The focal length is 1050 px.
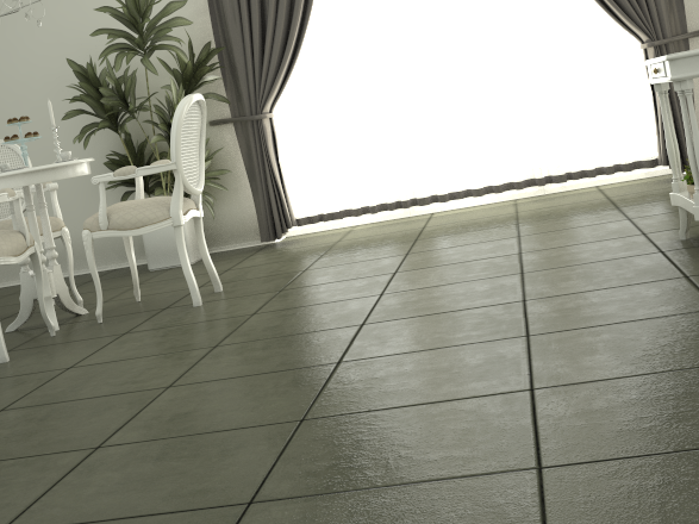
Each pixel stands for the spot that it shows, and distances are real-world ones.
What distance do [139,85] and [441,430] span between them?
19.0 feet

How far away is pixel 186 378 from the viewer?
3.67m

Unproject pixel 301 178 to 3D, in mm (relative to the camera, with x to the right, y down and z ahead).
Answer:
(-348, -613, 7659)

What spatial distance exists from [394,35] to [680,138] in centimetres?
208

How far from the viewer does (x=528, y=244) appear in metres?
5.36

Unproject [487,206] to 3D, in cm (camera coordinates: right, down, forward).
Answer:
(100, -40, 762)

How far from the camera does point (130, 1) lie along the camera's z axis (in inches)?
267

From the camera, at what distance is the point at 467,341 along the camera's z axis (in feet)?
11.4

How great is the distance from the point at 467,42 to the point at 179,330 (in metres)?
3.63

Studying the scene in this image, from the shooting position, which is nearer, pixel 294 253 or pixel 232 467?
pixel 232 467

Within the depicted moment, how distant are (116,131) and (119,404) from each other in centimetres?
423

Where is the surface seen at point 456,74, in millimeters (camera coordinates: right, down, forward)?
(757, -1319, 7332)

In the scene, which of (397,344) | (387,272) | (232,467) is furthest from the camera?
(387,272)

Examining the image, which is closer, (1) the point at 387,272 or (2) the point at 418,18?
(1) the point at 387,272

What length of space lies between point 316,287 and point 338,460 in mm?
2744

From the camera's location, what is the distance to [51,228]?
593 centimetres

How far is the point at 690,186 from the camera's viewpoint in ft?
14.1

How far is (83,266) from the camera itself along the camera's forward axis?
8.07 meters

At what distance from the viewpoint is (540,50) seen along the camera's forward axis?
7230 mm

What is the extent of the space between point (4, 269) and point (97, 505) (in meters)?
6.09

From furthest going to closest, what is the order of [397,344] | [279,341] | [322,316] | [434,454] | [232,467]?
[322,316]
[279,341]
[397,344]
[232,467]
[434,454]

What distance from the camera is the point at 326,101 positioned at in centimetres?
756

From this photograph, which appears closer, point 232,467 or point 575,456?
point 575,456
